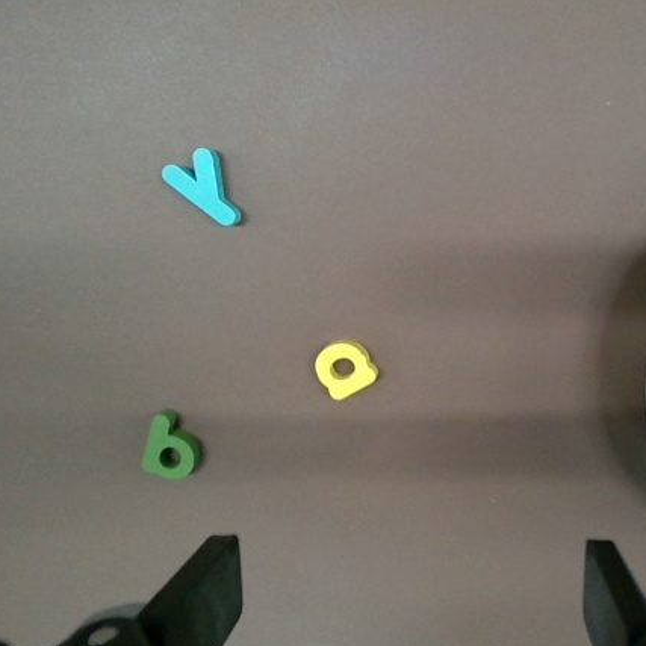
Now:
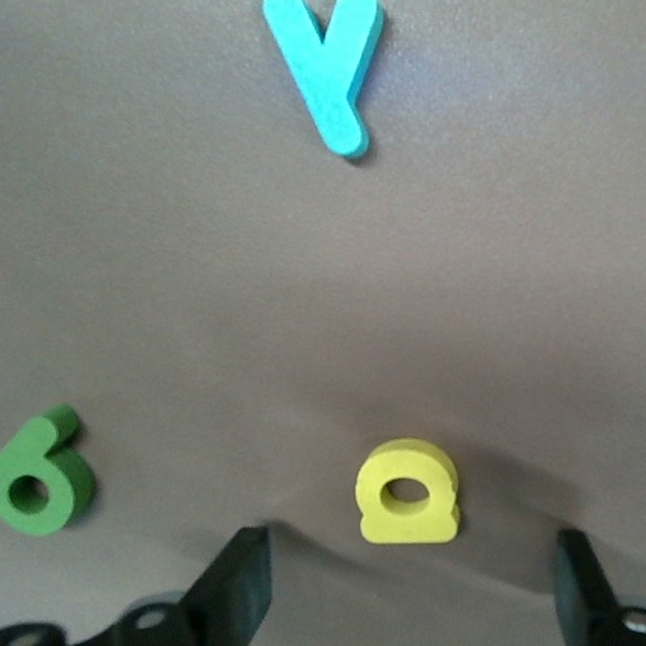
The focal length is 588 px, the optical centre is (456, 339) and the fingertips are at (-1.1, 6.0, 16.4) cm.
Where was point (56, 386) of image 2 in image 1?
[155, 399]
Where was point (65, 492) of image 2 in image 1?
[187, 449]
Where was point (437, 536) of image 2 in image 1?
[366, 382]
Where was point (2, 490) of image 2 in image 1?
[157, 461]
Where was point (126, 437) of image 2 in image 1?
[202, 410]
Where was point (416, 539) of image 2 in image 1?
[357, 388]
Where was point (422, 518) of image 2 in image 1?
[356, 376]
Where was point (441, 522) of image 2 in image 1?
[365, 374]
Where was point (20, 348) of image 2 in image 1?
[130, 389]
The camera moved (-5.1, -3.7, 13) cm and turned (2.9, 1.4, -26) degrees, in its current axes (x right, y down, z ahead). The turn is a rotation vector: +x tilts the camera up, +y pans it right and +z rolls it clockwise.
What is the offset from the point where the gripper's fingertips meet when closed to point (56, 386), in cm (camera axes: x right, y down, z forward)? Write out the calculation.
Same point in image 1: (155, 399)
Lens distortion: small
With the camera's turn undone = (155, 399) rotated by (-2.9, -1.4, 26) degrees = (134, 286)
Disparity in y = 286 - 386 = -100 px
Pixels from centre = 286 - 339 = -53 px
Depth = (focal length · move down - pixels from centre · move ahead) / disparity = (588 · (-3.7) - (-53) · 13) / (-100) = (-2175.6 - (-689)) / (-100) = -1486.6 / (-100) = 14.9 cm
Right of the camera ≈ -10.3 cm
Down from the camera ≈ 1.2 cm
Offset = (right, down, depth) - fingertips = (-10.3, 1.2, 14.9) - (-1.1, 6.0, 16.4) = (-9.2, -4.8, -1.5) cm
Between the fingers? no
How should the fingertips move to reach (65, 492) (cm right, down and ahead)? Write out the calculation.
Same point in image 1: (187, 449)
Lens distortion: small
With the camera's turn undone = (187, 449) rotated by (-2.9, -1.4, 26) degrees = (140, 345)
Disparity in y = 345 - 492 = -147 px
Pixels from centre = 345 - 339 = 6 px
Depth = (focal length · move down - pixels from centre · move ahead) / disparity = (588 · (-3.7) - 6 · 13) / (-147) = (-2175.6 - 78) / (-147) = -2253.6 / (-147) = 15.3 cm
Right of the camera ≈ -10.3 cm
Down from the camera ≈ 4.1 cm
Offset = (right, down, depth) - fingertips = (-10.3, 4.1, 15.3) - (-1.1, 6.0, 16.4) = (-9.2, -1.9, -1.1) cm
Between the fingers? no
